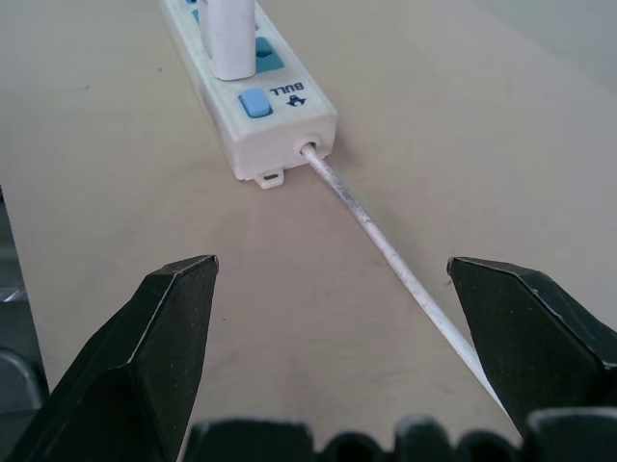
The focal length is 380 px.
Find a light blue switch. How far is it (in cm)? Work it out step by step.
Position in the image: (254, 100)
Edge pixels: (245, 108), (266, 98)
Apparent span = sqrt((266 - 245)^2 + (108 - 98)^2) = 23 px
Physical span: about 1.2 cm
Distance from the camera = focal length * physical span / apparent span = 380 * 1.2 / 23 = 19.8 cm
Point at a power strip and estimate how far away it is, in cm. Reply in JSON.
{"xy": [266, 115], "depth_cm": 19.1}
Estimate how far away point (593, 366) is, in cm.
5.8
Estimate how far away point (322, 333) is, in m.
0.166
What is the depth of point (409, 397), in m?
0.154
